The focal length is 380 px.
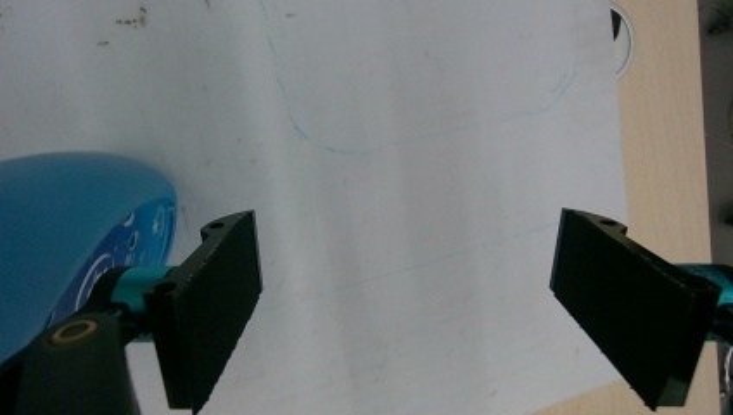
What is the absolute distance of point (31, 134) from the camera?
0.173m

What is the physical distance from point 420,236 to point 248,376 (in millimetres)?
125

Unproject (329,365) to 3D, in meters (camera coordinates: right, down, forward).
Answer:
(-0.021, 0.092, 0.218)

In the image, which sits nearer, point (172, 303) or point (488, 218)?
point (172, 303)

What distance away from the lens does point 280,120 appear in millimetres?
194

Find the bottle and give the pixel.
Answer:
(70, 225)

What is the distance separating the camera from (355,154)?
20.4cm

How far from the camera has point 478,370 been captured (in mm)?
240

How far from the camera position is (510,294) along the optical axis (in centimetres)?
23.7

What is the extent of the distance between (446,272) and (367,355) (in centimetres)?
6.8

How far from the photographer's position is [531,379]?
25.1 centimetres

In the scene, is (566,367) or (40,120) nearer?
(40,120)

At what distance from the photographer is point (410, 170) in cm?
21.2

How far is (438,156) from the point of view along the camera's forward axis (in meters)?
0.214

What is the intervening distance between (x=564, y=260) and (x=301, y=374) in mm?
165

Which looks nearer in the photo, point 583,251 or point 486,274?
point 583,251

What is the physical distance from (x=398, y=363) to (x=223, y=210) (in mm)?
136

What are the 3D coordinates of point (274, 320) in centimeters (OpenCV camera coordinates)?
(-5.0, 6.2, 20.8)
